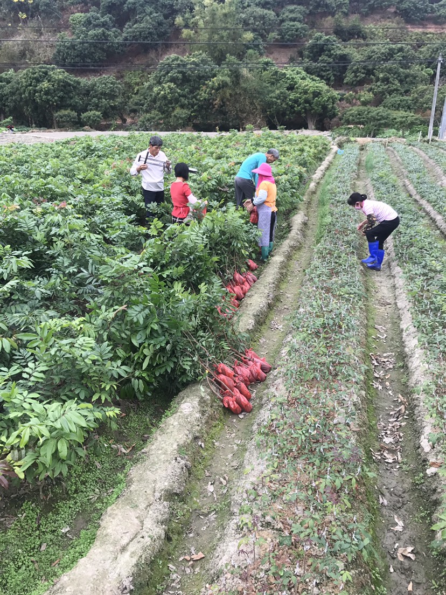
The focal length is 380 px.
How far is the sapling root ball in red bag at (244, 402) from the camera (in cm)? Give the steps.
Edges: (235, 390), (251, 410)
Real size ≈ 27.9 cm
Size in the image = √((251 − 235)² + (410 − 390)²) = 26 px
Distance = focal length × real size / size in the image = 380 × 27.9 / 26 = 407.8 cm
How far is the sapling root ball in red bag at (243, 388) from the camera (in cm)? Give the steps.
Edges: (235, 378), (251, 398)
Real size ≈ 28.3 cm
Size in the image = √((251 − 235)² + (398 − 378)²) = 26 px
Distance = focal length × real size / size in the image = 380 × 28.3 / 26 = 413.6 cm
